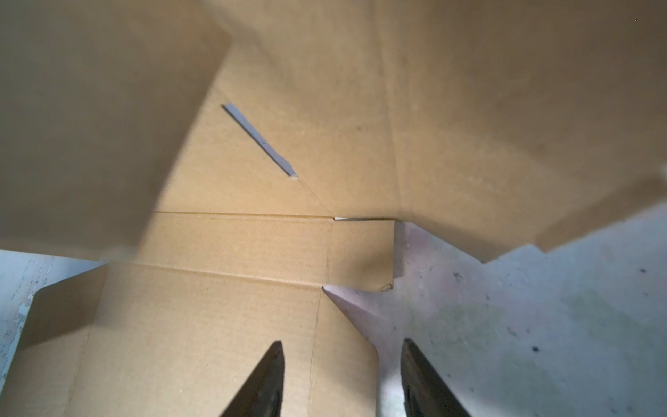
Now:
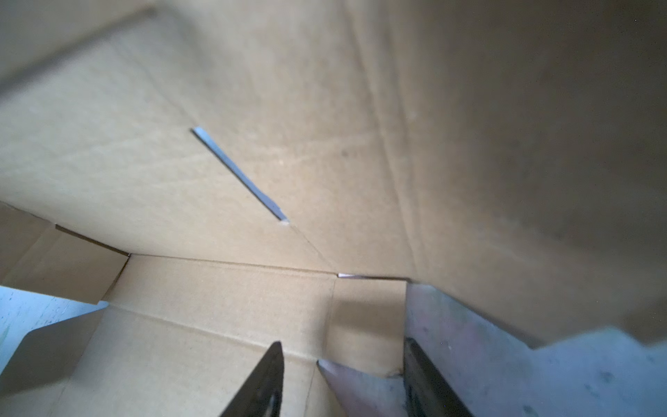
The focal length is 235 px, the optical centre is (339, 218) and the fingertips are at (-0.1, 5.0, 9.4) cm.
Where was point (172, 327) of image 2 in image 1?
[184, 273]
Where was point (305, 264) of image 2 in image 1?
[305, 211]
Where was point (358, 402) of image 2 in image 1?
[358, 309]
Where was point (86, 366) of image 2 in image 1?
[106, 313]
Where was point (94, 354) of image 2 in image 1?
[111, 302]
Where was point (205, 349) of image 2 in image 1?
[221, 287]
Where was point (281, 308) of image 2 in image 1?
[286, 249]
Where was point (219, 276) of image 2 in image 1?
[222, 226]
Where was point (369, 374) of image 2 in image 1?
[366, 291]
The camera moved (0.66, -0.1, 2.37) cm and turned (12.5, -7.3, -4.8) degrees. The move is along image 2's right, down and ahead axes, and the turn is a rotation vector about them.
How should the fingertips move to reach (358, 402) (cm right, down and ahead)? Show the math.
Same point in image 1: (358, 309)
Lens distortion: small, but non-square pixels can throw off triangulation
Depth ≈ 9.8 cm
Right of the camera ≈ 0.8 cm
Down from the camera ≈ 7.2 cm
From the fingertips = (right, down, depth) − fingertips = (0.8, 7.2, 9.8) − (-0.1, 5.0, 9.4) = (0.9, 2.2, 0.4) cm
If I closed now, would that point be between the fingertips? no
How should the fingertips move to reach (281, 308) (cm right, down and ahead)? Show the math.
Same point in image 1: (286, 249)
Lens distortion: small, but non-square pixels can throw off triangulation
Depth ≈ 12.8 cm
Right of the camera ≈ -3.2 cm
Down from the camera ≈ 4.6 cm
From the fingertips = (right, down, depth) − fingertips = (-3.2, 4.6, 12.8) − (-0.1, 5.0, 9.4) = (-3.1, -0.4, 3.4) cm
If I closed now, would that point be between the fingertips? no
